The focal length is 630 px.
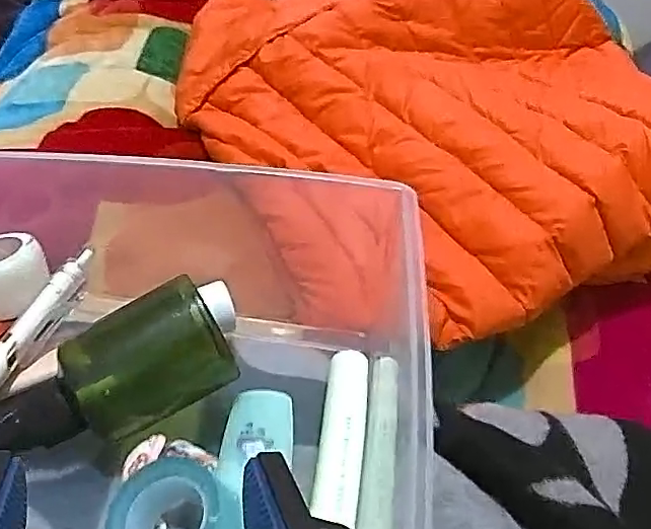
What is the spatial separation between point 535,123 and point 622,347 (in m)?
0.17

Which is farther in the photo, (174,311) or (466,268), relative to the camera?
(466,268)

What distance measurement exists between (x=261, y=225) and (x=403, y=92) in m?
0.26

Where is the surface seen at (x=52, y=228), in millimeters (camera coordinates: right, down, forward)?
(-113, -16, 244)

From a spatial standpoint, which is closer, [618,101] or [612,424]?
[612,424]

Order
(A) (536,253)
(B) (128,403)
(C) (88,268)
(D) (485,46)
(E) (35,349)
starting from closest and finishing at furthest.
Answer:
(B) (128,403)
(E) (35,349)
(C) (88,268)
(A) (536,253)
(D) (485,46)

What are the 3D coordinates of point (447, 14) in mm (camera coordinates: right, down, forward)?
(118, -214, 513)

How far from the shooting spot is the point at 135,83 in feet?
1.92

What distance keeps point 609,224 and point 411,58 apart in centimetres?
20.4

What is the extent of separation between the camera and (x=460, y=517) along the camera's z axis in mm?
195

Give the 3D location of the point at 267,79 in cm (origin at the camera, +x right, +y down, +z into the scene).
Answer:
(-4.1, -15.0, 49.6)

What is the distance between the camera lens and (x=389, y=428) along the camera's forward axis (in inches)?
8.57

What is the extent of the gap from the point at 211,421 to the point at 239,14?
503 millimetres

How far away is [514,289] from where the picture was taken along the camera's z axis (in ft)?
1.29

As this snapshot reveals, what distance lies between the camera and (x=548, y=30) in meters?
0.54

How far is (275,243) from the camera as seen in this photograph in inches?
9.61

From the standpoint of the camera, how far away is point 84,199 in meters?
0.24

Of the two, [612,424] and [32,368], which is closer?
[32,368]

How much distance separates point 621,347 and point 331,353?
0.29 m

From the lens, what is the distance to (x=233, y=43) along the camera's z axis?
53.8cm

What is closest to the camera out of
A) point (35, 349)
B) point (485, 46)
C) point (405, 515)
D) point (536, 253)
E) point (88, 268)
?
point (405, 515)

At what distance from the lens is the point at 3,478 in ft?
0.31

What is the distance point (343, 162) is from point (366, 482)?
0.949 feet
